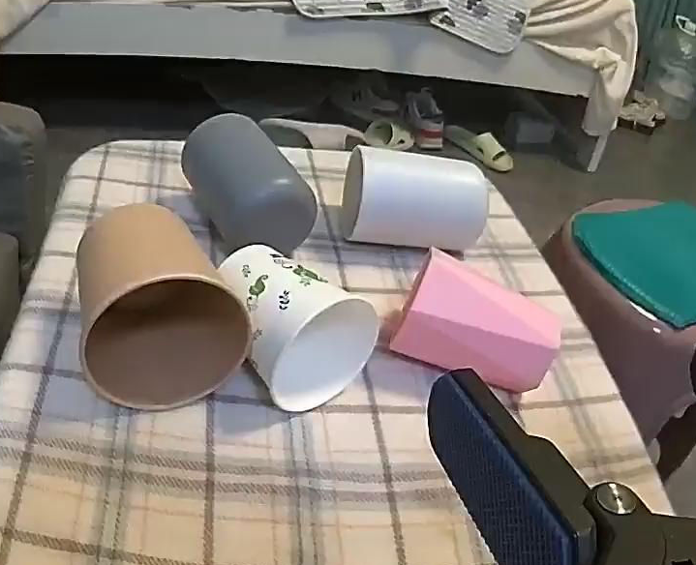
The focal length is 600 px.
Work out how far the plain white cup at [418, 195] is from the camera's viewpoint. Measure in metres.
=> 0.428 m
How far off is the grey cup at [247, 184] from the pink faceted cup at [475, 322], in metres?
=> 0.174 m
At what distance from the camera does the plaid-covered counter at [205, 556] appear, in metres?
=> 0.252 m
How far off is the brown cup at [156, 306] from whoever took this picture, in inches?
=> 14.1 in
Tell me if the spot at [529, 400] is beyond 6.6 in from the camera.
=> yes
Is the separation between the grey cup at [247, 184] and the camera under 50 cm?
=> yes
